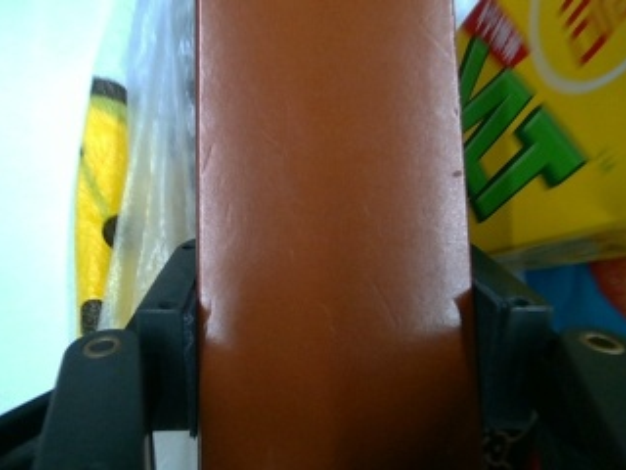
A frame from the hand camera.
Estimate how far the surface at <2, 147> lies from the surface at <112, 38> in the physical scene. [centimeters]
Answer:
about 5.6 centimeters
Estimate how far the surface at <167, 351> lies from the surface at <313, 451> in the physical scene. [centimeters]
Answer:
about 2.9 centimeters
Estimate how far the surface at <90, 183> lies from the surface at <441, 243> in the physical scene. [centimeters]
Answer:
about 10.4 centimeters
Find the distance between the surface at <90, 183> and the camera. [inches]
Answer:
about 4.9 inches
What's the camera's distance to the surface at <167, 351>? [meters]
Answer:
about 0.066 meters
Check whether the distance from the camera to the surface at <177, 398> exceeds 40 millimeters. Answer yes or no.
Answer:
yes
